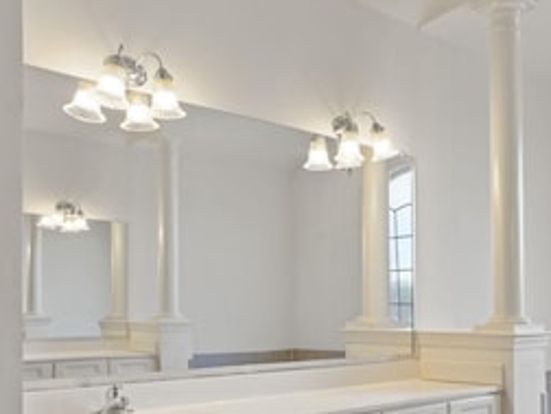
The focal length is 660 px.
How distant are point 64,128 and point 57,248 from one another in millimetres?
420

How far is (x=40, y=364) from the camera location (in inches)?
93.7

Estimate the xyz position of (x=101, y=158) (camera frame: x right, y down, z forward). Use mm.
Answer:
(-585, -152, 2612)

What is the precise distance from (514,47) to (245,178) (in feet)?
4.36

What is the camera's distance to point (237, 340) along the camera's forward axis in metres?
2.72

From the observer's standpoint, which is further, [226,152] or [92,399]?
[226,152]

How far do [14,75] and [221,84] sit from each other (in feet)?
3.86

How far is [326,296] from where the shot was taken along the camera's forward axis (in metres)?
3.01

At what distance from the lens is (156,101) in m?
2.60

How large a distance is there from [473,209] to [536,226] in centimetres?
53

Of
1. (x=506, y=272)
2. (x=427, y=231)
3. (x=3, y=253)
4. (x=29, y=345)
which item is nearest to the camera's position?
(x=3, y=253)

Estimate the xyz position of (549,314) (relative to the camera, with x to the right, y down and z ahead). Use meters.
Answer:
(1.67, 0.64, 3.80)

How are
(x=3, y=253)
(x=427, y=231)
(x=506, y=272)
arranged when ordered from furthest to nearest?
(x=427, y=231)
(x=506, y=272)
(x=3, y=253)

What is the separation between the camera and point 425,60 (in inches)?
140

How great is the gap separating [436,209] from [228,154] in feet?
3.92

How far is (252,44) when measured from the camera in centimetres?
301

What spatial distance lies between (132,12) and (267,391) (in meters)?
1.50

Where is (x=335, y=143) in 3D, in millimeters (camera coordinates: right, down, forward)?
(291, -288, 3174)

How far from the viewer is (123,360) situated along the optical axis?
250 cm

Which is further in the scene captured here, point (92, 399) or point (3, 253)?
point (92, 399)

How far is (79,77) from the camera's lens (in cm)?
259

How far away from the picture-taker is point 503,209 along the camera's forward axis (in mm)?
2881

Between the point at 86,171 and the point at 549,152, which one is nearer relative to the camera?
the point at 86,171
